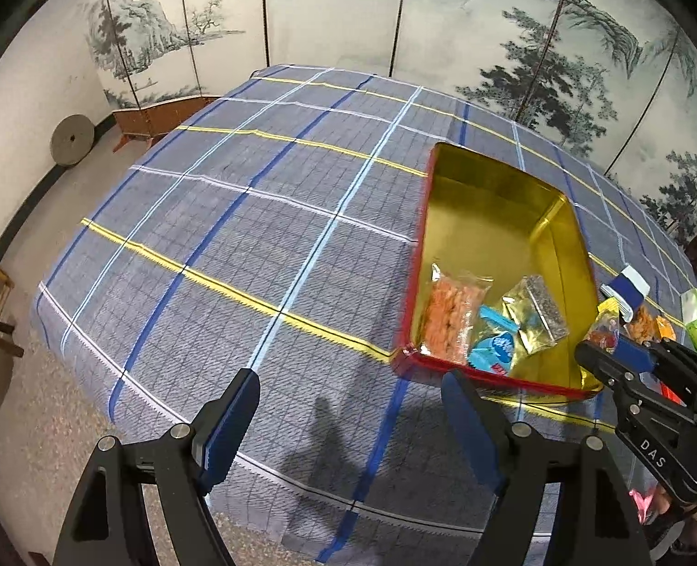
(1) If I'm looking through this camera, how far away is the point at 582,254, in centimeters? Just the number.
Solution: 21.1
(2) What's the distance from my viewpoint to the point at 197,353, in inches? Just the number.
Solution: 7.4
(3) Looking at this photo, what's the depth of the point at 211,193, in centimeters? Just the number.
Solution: 27.4
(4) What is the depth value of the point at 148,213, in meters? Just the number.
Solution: 0.259
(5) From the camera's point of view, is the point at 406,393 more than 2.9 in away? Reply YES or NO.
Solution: YES
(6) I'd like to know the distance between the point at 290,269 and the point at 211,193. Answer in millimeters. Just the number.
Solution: 142
